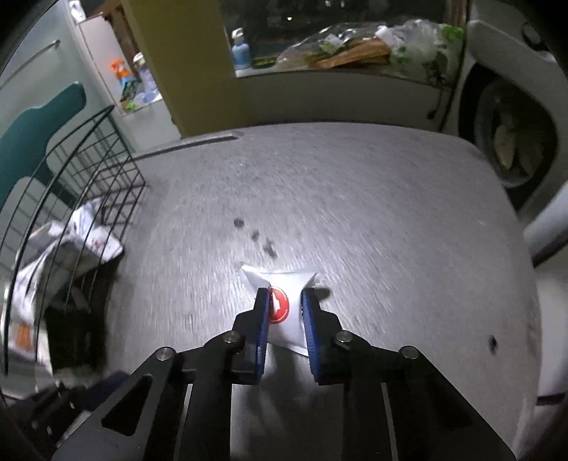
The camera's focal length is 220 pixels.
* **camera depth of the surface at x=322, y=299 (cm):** 14.9
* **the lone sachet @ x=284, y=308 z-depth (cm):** 12.2
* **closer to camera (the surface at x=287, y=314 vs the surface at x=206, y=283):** surface at x=287, y=314
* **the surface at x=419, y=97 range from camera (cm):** 56.0
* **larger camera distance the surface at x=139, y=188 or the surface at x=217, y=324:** surface at x=139, y=188
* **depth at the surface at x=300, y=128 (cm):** 24.7
